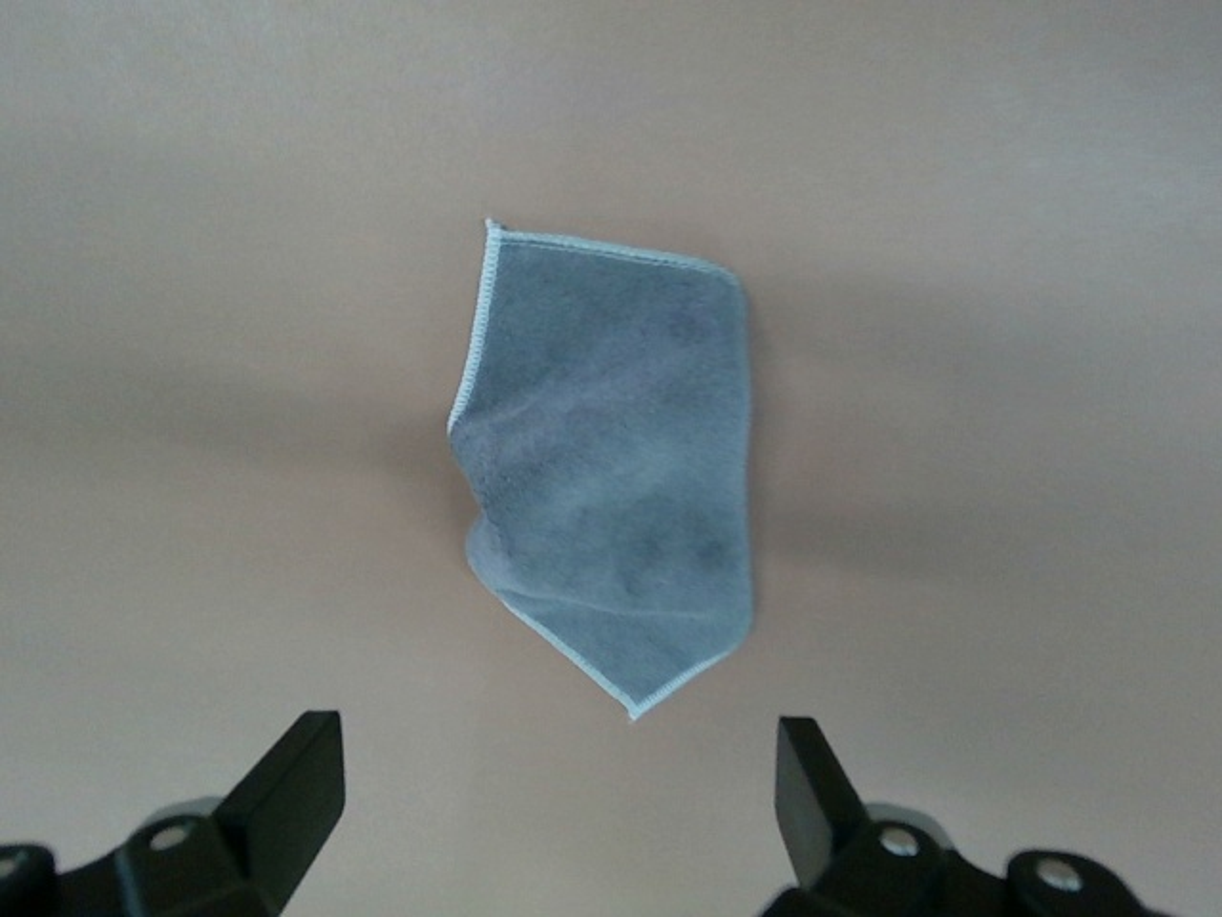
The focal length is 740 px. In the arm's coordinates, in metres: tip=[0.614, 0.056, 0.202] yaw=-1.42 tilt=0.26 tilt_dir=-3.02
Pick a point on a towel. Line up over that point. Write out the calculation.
Towel: at (600, 415)
Going straight down, the gripper lands at: (590, 445)
Gap right in the image: about 0.005 m
Gap up in the image: about 0.013 m
Image right, in the arm's axes = (cos(yaw), sin(yaw)) = (cos(-1.42), sin(-1.42)) = (0.150, -0.989)
Image up, in the arm's axes = (-sin(yaw), cos(yaw)) = (0.989, 0.150)
Move = gap right * image right + gap up * image up = 0.005 * (0.150, -0.989) + 0.013 * (0.989, 0.150) = (0.014, -0.003) m
New position = tip + move = (0.614, 0.056) + (0.014, -0.003) = (0.628, 0.053) m
Distance to move = sqrt(0.014^2 + (-0.003)^2) = 0.014 m
Lined up to begin with (within 0.02 m)? 0.014 < 0.02, so yes
